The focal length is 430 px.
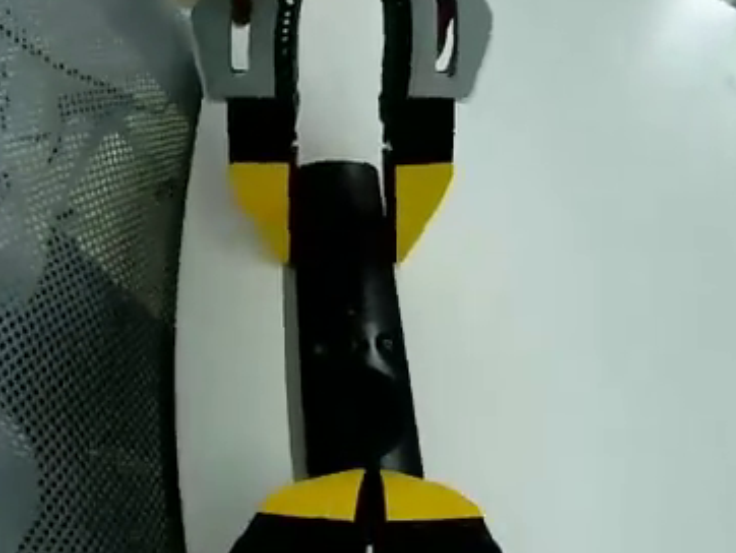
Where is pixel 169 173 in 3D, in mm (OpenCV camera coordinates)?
(-104, -53, 203)

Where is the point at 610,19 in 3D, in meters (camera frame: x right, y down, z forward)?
(0.253, -0.264, 0.333)

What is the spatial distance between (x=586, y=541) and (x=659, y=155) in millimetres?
243

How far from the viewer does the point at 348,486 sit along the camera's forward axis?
94 millimetres

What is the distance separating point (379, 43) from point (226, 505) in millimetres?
271

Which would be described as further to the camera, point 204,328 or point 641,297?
point 641,297

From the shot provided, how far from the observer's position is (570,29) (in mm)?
302

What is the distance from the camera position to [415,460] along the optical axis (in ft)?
0.435

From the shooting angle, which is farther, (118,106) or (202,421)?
(118,106)

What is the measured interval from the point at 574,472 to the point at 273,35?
18.9 centimetres

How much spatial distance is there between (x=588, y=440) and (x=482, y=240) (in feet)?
0.326

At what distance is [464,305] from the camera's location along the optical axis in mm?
173

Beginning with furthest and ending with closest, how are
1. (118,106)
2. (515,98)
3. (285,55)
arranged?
(515,98)
(118,106)
(285,55)

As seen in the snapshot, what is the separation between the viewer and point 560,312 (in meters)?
0.175

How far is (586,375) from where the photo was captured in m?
0.162

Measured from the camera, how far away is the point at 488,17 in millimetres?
107

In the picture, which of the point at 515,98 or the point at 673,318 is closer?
the point at 673,318

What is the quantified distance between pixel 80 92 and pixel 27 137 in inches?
1.60

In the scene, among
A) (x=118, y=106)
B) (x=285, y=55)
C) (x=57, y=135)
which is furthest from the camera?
(x=118, y=106)

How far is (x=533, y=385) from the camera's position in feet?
0.521

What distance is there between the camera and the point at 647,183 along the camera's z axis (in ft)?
0.722

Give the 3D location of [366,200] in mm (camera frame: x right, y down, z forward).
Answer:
(0, -32, 177)

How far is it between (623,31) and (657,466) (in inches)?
15.68
